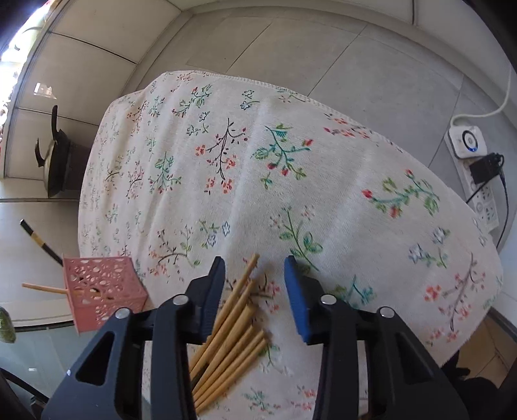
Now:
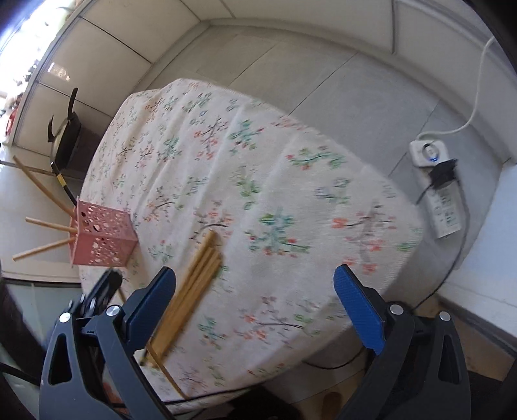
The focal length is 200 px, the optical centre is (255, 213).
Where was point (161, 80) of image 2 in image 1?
[149, 79]
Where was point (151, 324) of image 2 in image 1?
on the gripper
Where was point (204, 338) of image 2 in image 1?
[252, 404]
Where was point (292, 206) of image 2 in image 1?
[374, 275]
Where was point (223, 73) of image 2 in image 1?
[217, 60]
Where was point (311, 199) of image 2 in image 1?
[402, 263]
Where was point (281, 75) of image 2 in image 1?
[286, 55]
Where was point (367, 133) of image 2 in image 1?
[399, 117]
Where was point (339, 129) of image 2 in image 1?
[367, 114]
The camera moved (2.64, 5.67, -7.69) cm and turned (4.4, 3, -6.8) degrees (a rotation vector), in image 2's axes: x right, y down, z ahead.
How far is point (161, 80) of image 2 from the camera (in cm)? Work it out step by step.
Same point in image 1: (149, 79)
Lens distortion: too large to triangulate
Depth: about 87.5 cm
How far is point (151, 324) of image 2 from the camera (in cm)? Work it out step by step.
Same point in image 1: it moves with the camera, so can't triangulate
Depth: about 7.5 cm
